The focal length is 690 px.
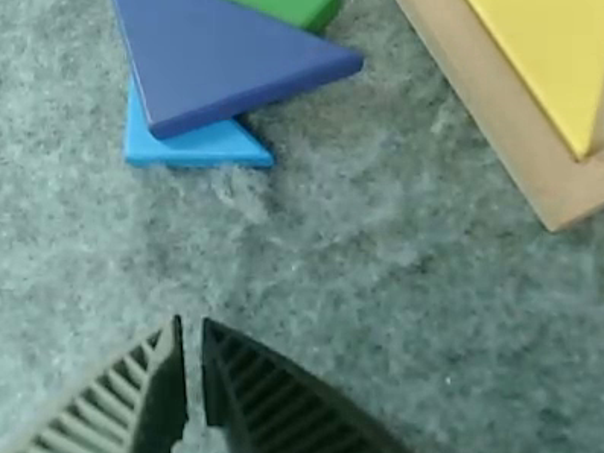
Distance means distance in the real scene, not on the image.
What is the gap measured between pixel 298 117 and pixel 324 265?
3.3cm

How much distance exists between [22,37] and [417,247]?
11.0 cm

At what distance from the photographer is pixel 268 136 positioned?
15.5 cm

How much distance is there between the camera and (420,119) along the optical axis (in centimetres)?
15.3

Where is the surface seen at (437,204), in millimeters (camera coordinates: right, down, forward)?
(29, -5, 150)

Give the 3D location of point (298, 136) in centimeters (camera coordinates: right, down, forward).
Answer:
(-0.1, -2.0, 15.4)

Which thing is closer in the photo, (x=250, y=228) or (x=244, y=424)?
(x=244, y=424)

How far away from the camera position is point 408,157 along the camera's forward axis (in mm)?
152

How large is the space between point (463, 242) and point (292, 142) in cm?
4.2

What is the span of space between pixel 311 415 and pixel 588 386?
0.220ft

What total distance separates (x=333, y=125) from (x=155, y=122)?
40mm

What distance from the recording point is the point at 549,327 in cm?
14.4

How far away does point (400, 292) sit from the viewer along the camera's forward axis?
0.148 metres

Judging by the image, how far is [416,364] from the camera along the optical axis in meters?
0.145

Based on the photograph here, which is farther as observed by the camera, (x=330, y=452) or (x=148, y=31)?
(x=148, y=31)

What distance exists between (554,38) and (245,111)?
0.066 m

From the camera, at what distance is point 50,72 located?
6.51 inches

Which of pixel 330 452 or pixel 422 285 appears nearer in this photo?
pixel 330 452

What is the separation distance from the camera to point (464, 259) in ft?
0.485

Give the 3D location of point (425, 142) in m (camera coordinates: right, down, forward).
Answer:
(0.026, -0.018, 0.152)

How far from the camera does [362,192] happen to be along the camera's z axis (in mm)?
152
